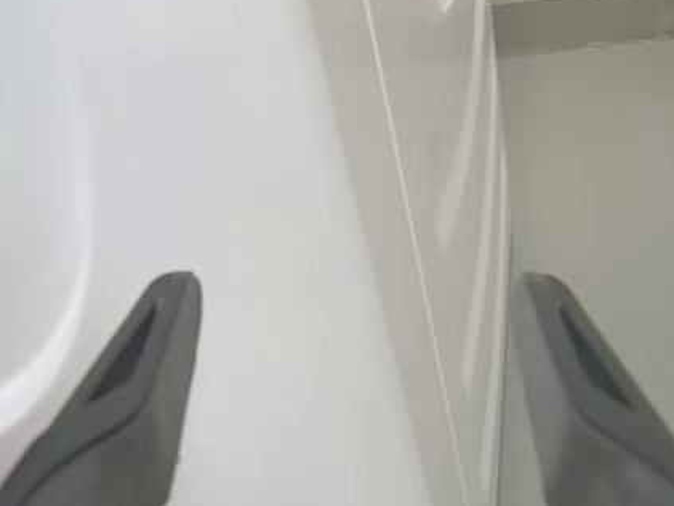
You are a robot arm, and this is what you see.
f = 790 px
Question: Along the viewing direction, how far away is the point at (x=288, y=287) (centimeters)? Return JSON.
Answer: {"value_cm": 21.5}

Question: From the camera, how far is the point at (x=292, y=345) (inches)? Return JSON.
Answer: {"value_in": 9.1}

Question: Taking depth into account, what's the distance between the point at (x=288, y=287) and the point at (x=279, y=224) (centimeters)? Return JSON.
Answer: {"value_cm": 2.2}

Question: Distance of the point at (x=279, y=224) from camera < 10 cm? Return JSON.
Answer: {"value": false}

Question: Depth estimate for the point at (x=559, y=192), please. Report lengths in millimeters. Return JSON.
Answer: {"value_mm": 725}

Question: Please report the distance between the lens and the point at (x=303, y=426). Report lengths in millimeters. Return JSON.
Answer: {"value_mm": 261}

